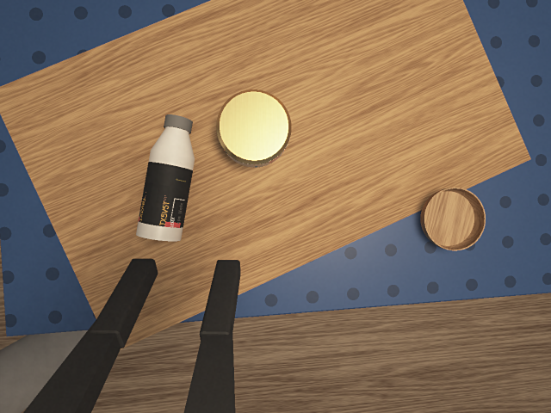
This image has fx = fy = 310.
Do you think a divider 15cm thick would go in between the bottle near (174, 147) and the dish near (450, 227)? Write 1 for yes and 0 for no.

1

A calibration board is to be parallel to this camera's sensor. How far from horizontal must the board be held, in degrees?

3

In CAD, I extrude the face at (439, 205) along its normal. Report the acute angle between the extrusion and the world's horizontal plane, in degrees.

90

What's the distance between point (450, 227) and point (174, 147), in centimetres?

35

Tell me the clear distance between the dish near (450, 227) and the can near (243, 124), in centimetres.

19

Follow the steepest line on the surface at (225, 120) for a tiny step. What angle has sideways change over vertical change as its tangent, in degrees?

90

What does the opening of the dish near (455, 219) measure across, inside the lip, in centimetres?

7

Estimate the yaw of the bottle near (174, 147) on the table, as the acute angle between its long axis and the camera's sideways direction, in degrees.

80

